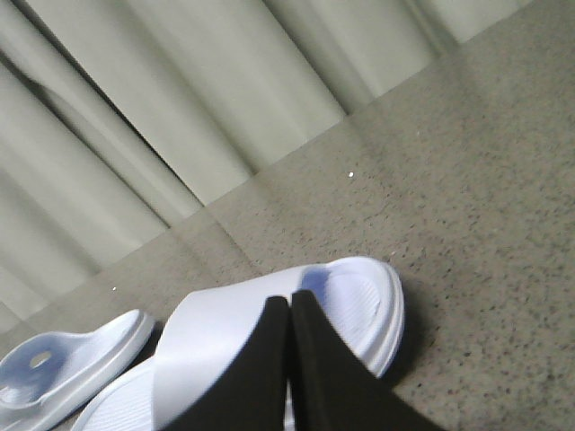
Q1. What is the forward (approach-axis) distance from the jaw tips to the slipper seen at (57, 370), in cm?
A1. 24.2 centimeters.

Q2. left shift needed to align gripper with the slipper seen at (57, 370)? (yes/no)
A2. Yes.

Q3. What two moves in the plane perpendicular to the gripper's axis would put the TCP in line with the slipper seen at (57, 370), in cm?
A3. Left by 21.8 centimeters and down by 22.1 centimeters.

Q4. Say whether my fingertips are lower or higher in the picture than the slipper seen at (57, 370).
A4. Higher.

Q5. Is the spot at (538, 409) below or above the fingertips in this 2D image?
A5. Below.

